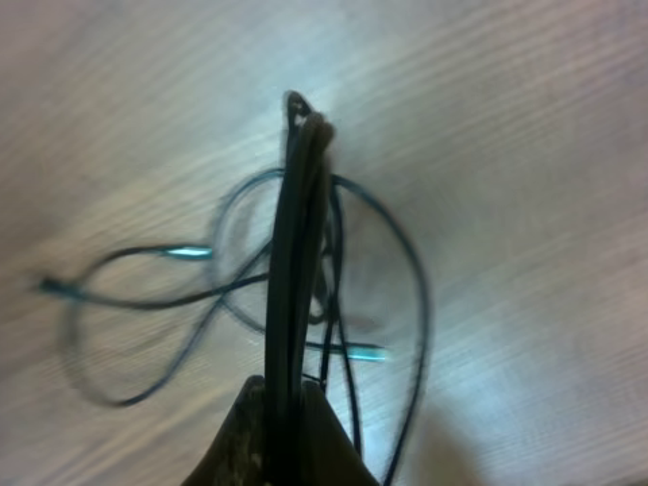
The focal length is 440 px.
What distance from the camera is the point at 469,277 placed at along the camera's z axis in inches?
12.31

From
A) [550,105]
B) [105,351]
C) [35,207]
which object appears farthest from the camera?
[105,351]

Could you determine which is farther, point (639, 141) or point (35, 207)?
point (35, 207)

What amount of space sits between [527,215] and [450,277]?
0.214 feet

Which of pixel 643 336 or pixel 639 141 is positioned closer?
pixel 639 141

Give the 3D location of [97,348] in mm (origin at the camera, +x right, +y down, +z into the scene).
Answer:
(-180, 84, 335)

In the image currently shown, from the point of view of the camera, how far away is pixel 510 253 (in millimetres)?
308

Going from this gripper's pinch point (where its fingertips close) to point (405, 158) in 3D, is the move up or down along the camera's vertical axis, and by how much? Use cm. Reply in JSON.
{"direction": "up", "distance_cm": 9.1}

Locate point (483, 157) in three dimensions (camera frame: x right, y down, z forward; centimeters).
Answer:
(10.5, -5.7, 29.6)

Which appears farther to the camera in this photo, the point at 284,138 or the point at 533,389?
the point at 533,389

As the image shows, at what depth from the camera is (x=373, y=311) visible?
0.32 metres

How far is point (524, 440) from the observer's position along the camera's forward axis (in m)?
0.34

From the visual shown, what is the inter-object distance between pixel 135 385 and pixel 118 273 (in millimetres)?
93

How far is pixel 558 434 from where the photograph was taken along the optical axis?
0.34 m

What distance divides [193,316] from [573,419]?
29.1 cm

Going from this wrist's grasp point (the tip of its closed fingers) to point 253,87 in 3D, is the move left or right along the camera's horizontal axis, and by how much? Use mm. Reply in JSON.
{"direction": "left", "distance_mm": 41}

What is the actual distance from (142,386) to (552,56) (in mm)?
375

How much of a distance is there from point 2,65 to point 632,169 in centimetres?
43.5

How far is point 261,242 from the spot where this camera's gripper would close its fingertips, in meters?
0.22

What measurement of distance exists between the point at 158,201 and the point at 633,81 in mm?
321

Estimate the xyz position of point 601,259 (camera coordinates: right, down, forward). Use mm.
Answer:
(187, 11, 307)

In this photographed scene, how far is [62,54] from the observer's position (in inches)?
11.44

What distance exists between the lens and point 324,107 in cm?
29.2

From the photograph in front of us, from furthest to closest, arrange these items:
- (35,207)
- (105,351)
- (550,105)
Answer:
(105,351), (35,207), (550,105)

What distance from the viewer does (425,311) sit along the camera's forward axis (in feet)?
1.05

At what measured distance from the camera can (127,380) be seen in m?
0.34

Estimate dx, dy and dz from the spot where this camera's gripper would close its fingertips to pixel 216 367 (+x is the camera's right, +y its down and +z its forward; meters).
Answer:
(-0.077, 0.062, 0.240)
